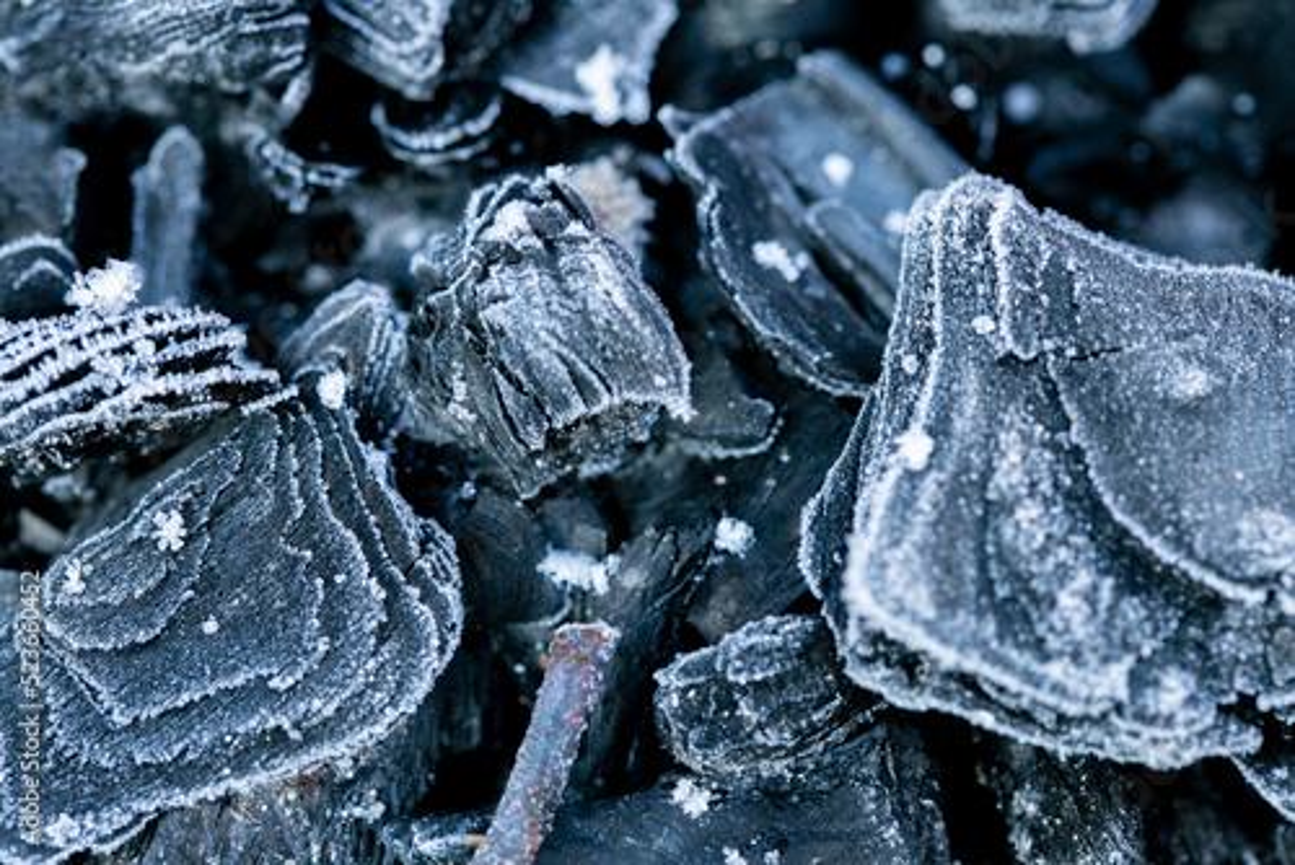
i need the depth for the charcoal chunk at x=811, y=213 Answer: 111 mm
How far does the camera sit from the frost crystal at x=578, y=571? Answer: 104 mm
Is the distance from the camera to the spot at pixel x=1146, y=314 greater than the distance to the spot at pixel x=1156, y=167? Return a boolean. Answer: false
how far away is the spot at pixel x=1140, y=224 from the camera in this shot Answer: 124 mm
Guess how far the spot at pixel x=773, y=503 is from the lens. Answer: 104 mm
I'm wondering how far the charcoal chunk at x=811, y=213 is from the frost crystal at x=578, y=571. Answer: 29 mm
